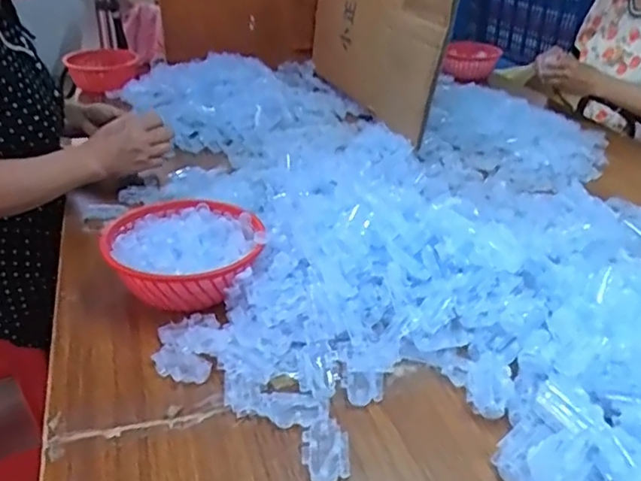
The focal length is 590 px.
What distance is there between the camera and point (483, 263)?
75.5 centimetres

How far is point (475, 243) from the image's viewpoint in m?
0.764

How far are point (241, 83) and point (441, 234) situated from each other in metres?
0.697

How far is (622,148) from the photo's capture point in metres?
1.253

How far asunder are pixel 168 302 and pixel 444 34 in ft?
2.204

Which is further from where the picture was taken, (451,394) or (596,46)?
(596,46)

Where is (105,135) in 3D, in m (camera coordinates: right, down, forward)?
(-0.337, -0.165, 0.934)

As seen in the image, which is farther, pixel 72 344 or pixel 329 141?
pixel 329 141

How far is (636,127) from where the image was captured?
4.551 ft

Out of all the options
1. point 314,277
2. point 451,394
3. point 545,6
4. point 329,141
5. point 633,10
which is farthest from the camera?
point 545,6

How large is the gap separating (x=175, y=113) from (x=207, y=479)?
0.897 m

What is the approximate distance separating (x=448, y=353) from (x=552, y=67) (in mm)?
915

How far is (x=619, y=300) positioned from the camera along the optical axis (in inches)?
26.76

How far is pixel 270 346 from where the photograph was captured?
0.657m

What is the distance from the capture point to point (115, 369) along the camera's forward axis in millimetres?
659

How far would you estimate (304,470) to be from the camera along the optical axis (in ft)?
1.793

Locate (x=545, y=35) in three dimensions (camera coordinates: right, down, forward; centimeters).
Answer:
(98.9, -90.3, 261.9)

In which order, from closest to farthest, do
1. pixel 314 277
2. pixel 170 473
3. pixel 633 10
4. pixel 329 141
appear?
pixel 170 473
pixel 314 277
pixel 329 141
pixel 633 10

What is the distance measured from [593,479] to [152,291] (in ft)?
1.604

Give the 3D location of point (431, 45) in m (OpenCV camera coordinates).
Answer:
(0.195, -0.343, 1.045)

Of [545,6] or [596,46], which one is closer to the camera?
[596,46]

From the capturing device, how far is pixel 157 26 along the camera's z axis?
150.9 cm

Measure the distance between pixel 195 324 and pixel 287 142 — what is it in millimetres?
481
